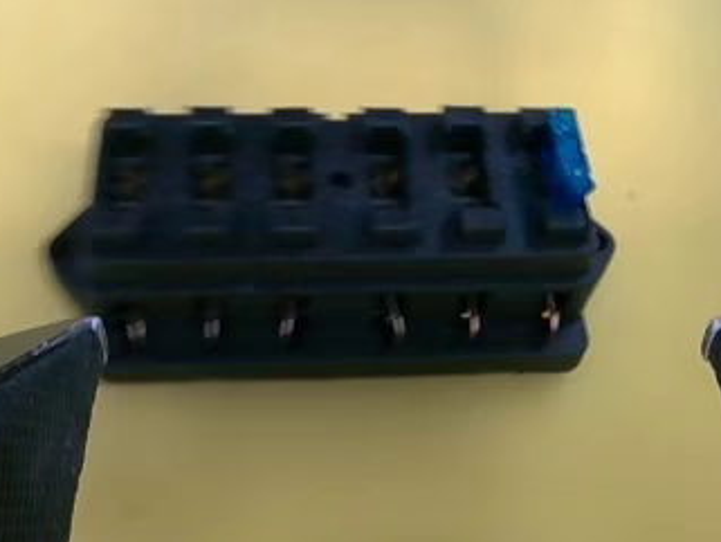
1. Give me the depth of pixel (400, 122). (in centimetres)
17.0 centimetres
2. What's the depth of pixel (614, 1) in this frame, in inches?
9.6 inches
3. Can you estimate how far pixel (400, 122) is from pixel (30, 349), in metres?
0.103 metres
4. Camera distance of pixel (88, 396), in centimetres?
9.6 centimetres
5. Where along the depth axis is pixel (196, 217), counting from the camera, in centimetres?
15.6 centimetres
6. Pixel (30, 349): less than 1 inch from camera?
nope
